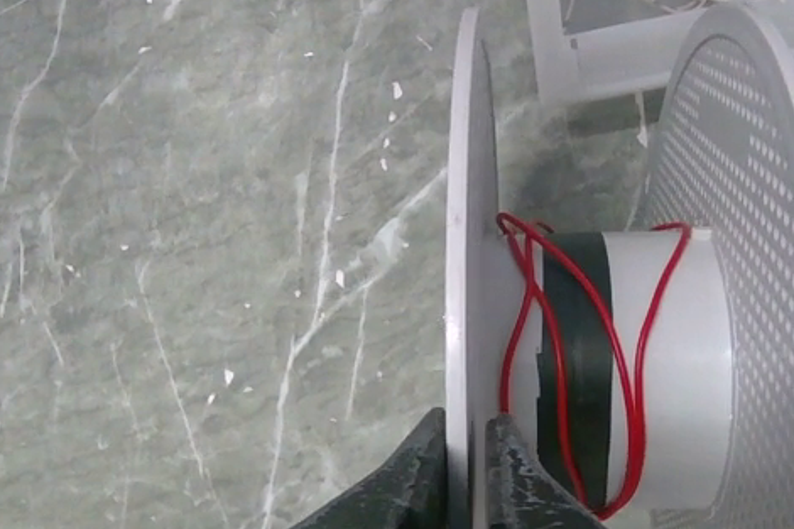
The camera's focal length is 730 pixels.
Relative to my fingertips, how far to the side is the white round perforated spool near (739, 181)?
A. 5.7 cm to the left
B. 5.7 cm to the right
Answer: B
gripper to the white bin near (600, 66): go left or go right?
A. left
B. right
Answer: B
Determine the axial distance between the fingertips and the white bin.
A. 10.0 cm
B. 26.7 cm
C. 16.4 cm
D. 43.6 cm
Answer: C
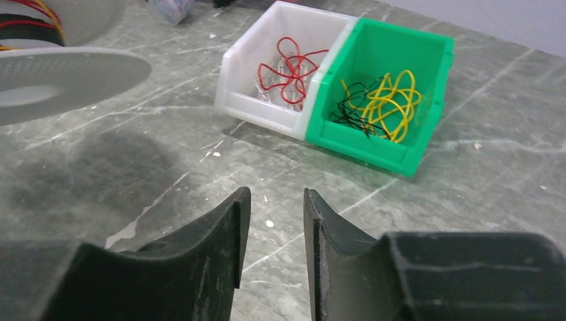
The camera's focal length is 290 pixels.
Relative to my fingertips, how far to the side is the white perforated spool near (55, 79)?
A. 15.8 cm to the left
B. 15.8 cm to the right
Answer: A
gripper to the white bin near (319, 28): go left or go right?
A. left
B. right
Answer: B
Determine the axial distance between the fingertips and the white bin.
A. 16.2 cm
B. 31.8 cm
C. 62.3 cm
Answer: B
